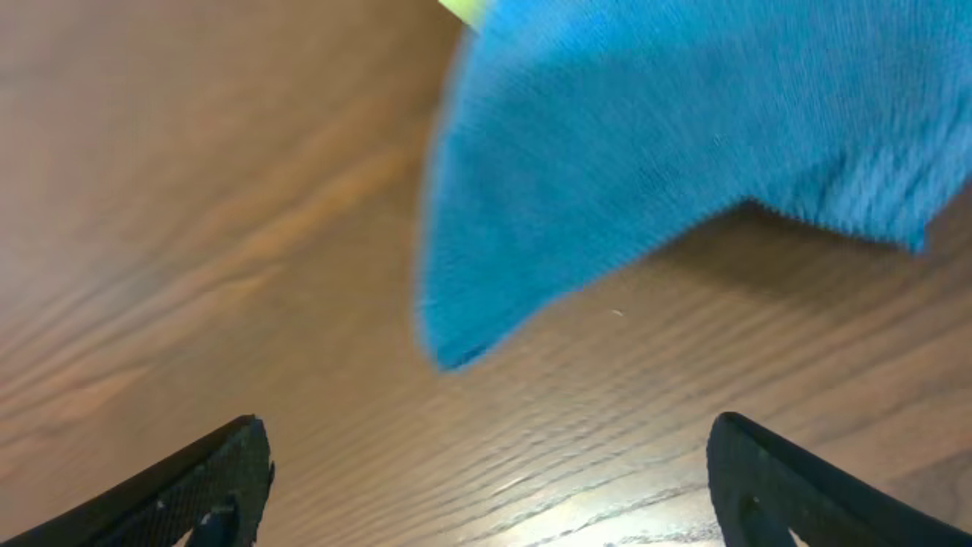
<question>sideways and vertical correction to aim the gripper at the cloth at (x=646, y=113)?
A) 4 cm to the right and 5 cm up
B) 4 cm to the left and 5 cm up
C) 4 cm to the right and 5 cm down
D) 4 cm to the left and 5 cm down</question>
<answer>A</answer>
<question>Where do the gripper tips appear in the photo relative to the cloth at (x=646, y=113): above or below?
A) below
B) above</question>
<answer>A</answer>
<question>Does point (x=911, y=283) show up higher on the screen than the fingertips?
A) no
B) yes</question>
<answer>B</answer>
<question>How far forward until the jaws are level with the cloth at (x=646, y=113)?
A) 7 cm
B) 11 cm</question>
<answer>A</answer>
